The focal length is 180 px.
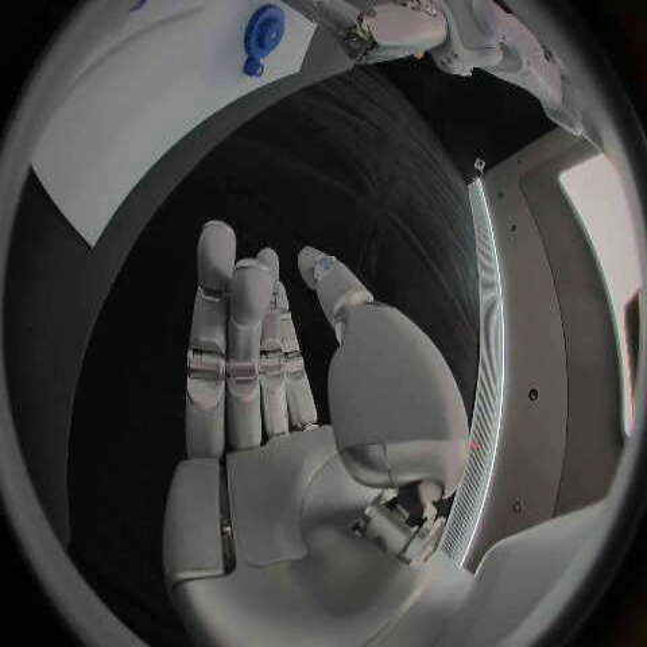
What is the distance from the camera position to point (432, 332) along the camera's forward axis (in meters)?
0.892

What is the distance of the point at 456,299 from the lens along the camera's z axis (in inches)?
43.19

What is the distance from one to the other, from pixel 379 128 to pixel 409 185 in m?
0.440

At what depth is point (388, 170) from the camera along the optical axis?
0.957 m

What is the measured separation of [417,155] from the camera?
121.7 centimetres

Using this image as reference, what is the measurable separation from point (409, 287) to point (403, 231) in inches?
10.95

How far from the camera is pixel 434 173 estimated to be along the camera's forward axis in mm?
1320

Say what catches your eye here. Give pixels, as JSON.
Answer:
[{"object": "white task board", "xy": [123, 123]}]

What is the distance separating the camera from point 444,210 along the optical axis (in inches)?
49.06

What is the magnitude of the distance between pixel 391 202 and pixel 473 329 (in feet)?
3.656

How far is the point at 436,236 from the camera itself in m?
1.090

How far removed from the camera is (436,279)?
996mm

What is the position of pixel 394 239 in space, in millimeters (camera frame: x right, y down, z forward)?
(400, -348, 862)

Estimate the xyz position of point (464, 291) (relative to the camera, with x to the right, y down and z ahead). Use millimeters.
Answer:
(1198, -200, 1189)
